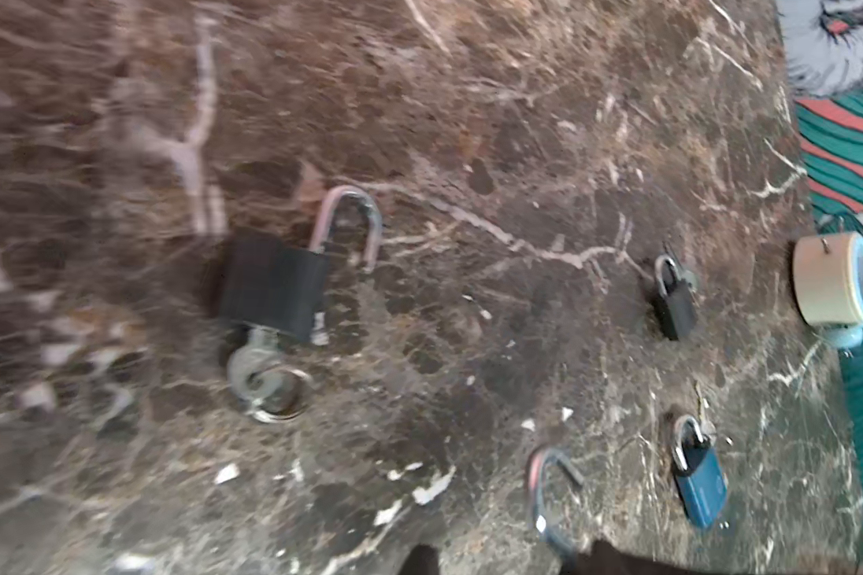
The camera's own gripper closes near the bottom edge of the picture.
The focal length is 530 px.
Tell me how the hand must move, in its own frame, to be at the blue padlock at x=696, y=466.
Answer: right by 12.3 cm, then down by 16.5 cm, then forward by 18.1 cm
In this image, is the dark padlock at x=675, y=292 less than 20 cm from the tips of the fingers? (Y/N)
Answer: N
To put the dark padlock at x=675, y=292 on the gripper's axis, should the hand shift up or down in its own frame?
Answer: down
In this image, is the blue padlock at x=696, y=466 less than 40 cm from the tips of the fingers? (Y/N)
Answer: Y
